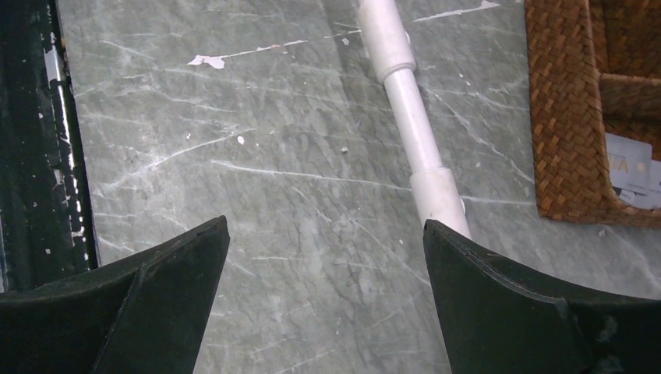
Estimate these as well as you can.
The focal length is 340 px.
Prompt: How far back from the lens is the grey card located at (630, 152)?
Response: Looks like 13.4 inches.

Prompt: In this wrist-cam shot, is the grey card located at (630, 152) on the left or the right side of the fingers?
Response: Right, judging by the image.

